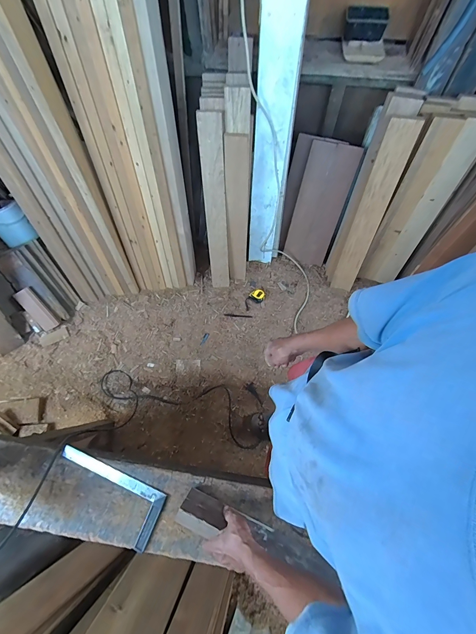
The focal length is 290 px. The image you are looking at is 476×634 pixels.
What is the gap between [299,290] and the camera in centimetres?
155.7

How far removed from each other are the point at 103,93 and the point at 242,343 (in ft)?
3.597

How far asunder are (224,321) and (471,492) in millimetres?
1347

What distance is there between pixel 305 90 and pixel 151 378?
1.442m

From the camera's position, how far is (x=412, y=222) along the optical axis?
1.324 m

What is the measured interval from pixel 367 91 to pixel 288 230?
644 mm

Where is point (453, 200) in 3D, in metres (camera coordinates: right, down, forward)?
(0.930, -0.503, 1.241)

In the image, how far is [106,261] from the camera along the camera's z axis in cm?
138.9

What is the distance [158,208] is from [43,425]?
3.641 feet

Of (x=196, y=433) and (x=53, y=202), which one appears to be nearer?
(x=53, y=202)

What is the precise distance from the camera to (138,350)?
1.489 m

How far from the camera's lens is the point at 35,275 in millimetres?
1414

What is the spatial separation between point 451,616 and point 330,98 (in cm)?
151.8

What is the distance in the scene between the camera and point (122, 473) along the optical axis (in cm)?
74.3

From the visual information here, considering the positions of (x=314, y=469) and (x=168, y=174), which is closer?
(x=314, y=469)

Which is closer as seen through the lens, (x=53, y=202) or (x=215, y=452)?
(x=53, y=202)

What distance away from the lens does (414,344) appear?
0.909 ft

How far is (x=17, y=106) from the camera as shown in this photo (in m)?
0.865

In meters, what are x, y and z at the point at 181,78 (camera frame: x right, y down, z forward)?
(-0.216, -0.919, 1.109)

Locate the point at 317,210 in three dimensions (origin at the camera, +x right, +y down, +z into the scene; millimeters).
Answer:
(403, -541, 1463)

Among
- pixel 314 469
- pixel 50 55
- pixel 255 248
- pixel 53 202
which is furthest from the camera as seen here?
pixel 255 248

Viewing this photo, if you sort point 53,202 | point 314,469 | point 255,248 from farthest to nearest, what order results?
point 255,248
point 53,202
point 314,469

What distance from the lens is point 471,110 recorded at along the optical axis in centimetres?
110.0
